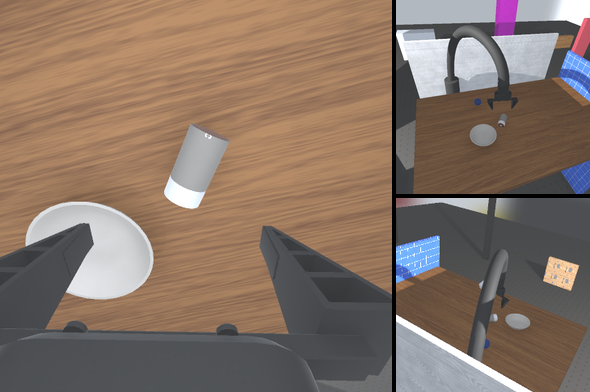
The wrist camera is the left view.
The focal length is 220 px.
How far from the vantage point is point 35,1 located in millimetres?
143

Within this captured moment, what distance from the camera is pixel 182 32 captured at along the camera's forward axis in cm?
15.3

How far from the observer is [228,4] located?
14.8 cm

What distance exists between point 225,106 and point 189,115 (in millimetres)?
31

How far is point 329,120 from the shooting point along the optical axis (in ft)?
0.600

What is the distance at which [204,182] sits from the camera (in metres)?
0.171

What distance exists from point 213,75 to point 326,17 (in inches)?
3.39

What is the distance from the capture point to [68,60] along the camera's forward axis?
0.518 feet

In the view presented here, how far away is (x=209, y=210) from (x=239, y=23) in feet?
0.494

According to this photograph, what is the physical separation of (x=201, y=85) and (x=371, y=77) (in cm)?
13.4

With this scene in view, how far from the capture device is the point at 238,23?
0.152m

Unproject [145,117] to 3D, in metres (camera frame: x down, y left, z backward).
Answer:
(-0.064, 0.041, -0.176)

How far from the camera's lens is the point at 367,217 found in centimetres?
22.6

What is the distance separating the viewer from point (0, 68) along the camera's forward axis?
0.158 meters

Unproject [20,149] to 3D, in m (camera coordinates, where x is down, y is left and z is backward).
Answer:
(-0.040, 0.149, -0.184)

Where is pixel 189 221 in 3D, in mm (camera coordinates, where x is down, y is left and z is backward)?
(26, 6, -221)
